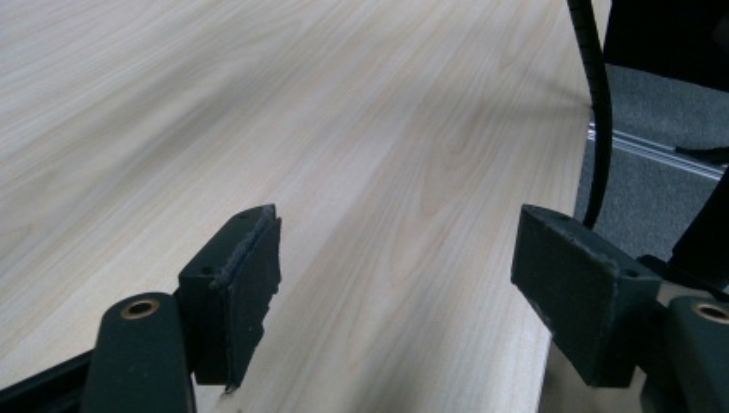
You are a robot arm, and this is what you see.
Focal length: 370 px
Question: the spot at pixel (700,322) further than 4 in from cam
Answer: No

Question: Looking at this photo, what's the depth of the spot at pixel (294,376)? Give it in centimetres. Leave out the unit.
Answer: 14.3

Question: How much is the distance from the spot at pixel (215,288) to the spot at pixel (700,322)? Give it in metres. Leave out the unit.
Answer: 0.082

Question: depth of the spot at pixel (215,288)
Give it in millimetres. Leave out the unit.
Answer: 68

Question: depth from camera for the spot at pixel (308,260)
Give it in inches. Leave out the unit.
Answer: 6.9

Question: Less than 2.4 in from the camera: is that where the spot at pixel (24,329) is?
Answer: No

